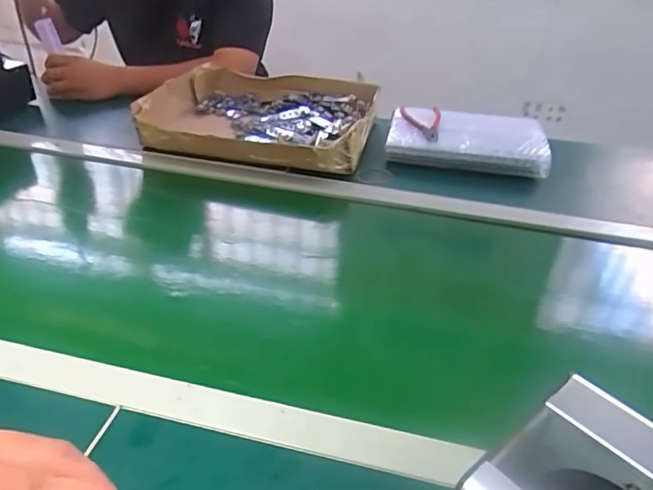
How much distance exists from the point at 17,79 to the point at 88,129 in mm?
216

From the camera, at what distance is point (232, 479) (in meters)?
0.429

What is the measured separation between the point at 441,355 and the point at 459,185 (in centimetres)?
54.5

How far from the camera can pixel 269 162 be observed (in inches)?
34.20

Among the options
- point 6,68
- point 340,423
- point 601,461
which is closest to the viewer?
point 601,461

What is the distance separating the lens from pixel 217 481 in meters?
0.426

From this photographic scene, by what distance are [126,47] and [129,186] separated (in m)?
0.759

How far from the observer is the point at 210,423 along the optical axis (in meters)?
0.470

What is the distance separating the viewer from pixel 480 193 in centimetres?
84.9

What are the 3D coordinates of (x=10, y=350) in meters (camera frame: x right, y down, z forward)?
(-0.319, 0.106, 0.535)

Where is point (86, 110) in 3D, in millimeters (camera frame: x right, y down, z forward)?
(-491, -275, 1086)

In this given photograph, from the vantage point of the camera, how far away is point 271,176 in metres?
0.863

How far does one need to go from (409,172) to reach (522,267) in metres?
0.243

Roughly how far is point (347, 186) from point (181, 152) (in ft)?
0.948

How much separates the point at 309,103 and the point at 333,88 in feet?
0.230

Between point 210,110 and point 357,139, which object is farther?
point 210,110

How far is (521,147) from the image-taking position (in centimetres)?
87.9

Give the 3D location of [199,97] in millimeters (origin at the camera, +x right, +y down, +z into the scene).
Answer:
(-257, -298, 1073)

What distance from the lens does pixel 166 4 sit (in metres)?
1.302

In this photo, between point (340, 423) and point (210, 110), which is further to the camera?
point (210, 110)

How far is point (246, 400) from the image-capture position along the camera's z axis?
48.9cm

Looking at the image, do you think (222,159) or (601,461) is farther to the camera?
(222,159)

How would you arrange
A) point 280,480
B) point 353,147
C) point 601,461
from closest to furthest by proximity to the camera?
point 601,461, point 280,480, point 353,147
